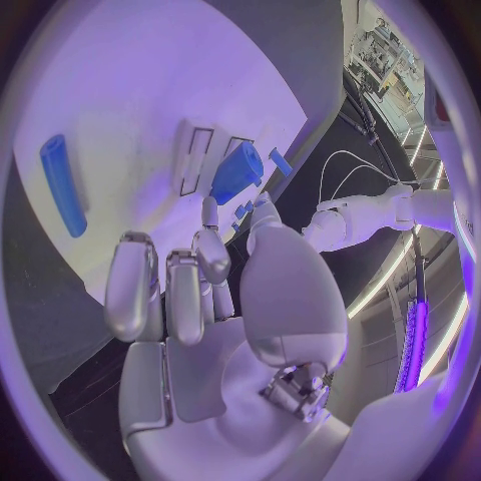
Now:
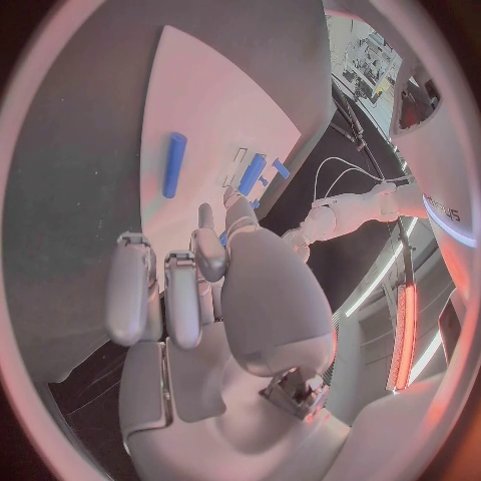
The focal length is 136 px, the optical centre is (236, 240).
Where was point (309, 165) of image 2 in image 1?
[314, 160]
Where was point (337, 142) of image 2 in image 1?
[346, 134]
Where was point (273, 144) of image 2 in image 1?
[267, 129]
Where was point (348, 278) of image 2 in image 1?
[353, 283]
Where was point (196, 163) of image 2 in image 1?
[118, 172]
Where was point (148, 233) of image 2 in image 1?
[86, 273]
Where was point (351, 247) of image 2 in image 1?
[357, 250]
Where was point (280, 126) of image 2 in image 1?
[277, 101]
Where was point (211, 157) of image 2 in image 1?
[145, 156]
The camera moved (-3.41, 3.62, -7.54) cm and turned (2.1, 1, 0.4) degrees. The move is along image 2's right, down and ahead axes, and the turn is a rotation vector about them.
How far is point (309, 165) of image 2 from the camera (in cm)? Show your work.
In image 1: (314, 160)
Lens distortion: too large to triangulate
Depth by eye ≈ 67.7 cm
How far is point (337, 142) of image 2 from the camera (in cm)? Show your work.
In image 1: (346, 134)
Lens distortion: too large to triangulate
Depth by eye ≈ 55.0 cm
